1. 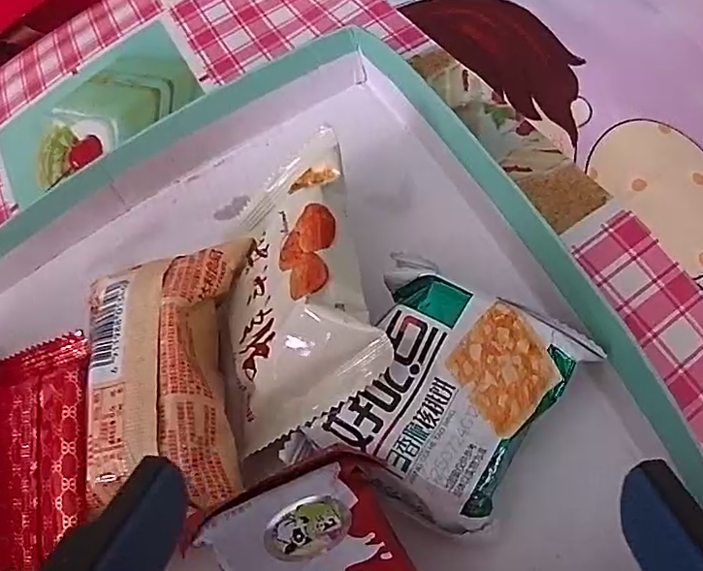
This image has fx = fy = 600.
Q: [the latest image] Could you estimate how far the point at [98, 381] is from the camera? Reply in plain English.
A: The point at [98, 381] appears at a camera distance of 0.168 m.
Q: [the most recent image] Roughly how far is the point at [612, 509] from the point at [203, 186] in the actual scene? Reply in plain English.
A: Straight-line distance, the point at [612, 509] to the point at [203, 186]: 0.198 m.
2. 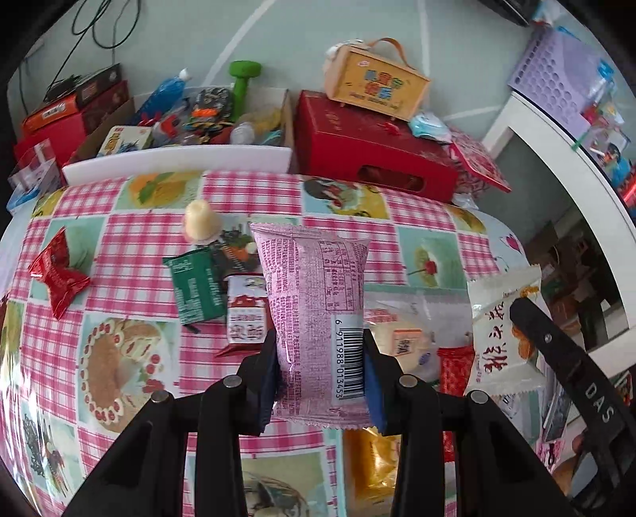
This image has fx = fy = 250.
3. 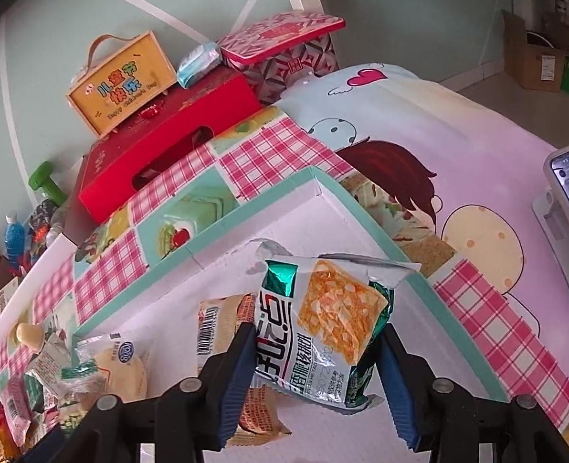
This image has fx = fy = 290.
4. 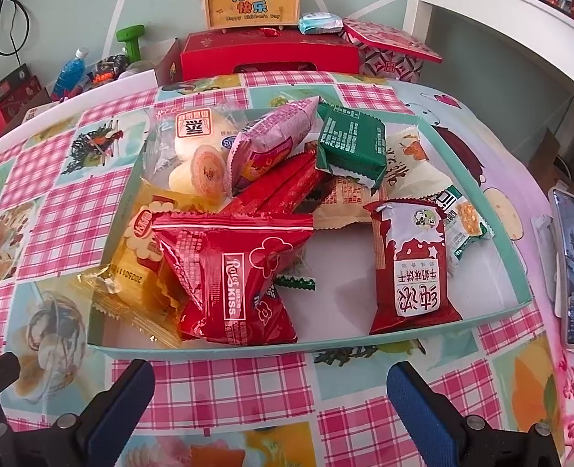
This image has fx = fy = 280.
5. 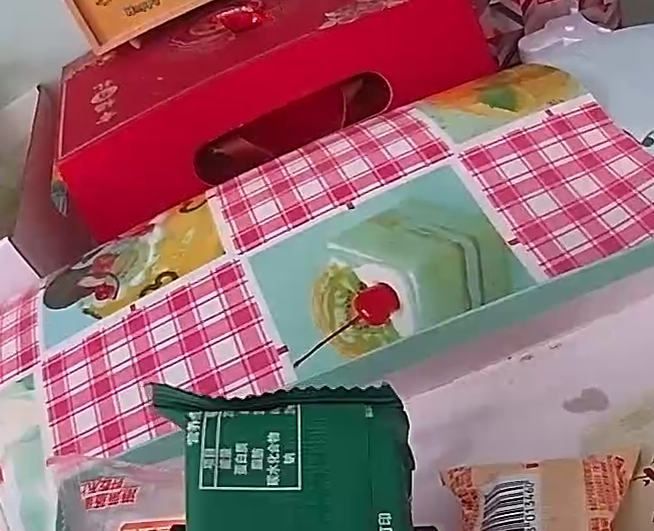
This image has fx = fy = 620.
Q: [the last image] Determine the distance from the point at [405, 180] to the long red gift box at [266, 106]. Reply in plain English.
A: The actual distance between the point at [405, 180] and the long red gift box at [266, 106] is close to 0.162 m.
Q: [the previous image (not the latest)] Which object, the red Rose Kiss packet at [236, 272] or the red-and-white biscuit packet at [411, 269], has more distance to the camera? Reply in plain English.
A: Of the red Rose Kiss packet at [236, 272] and the red-and-white biscuit packet at [411, 269], the camera is farther from the red-and-white biscuit packet.
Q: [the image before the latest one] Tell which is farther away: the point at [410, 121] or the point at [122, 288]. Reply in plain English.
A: For the point at [410, 121] versus the point at [122, 288], the deeper object is the point at [410, 121].
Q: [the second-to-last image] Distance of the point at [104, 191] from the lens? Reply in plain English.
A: The camera depth at the point at [104, 191] is 0.237 m.
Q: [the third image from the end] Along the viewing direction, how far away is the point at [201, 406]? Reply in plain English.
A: The z-distance from the camera to the point at [201, 406] is 0.070 m.
